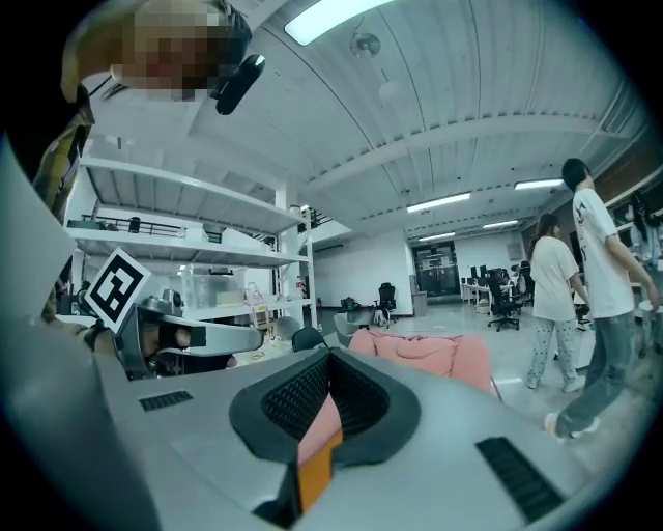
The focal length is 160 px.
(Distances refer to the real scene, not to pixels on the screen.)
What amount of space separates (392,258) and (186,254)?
4783mm

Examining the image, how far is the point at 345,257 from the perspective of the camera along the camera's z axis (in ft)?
17.32

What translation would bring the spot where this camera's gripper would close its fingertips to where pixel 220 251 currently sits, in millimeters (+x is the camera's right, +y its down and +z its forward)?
(-733, -176, 808)

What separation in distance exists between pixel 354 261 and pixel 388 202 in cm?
231.1

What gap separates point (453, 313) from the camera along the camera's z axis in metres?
3.71

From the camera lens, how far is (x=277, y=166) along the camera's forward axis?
6.440ft

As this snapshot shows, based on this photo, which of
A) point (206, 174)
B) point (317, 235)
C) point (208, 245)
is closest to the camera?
point (208, 245)

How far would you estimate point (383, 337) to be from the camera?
752 millimetres

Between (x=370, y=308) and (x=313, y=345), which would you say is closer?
(x=313, y=345)

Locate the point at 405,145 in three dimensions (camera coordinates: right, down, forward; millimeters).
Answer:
(929, -1554, 1551)

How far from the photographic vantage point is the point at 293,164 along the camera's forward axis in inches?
79.20

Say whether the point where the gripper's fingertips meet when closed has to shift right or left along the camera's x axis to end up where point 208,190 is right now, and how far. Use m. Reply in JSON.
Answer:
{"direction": "left", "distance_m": 0.835}

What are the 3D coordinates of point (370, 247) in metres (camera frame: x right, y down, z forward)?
(1.269, -0.731, 4.968)

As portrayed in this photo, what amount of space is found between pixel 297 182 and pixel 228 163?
116.3 centimetres

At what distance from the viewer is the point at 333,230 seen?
176.96 inches

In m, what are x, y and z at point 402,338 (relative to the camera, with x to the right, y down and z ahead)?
(0.349, 0.337, 0.695)

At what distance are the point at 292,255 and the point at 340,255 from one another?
399.6 cm

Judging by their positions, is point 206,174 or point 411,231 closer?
point 206,174

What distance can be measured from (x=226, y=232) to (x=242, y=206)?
5.46 metres

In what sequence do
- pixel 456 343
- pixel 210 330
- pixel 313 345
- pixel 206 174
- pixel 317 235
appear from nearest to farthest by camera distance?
pixel 210 330 < pixel 456 343 < pixel 313 345 < pixel 206 174 < pixel 317 235

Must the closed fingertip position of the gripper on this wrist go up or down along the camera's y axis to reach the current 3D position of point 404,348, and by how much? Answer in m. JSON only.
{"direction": "down", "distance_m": 0.311}

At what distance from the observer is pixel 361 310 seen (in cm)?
496.4

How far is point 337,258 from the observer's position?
17.688ft

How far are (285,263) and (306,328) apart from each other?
0.74m

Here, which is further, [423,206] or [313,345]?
[423,206]

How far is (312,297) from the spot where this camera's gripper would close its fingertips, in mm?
1478

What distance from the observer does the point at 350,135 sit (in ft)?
5.16
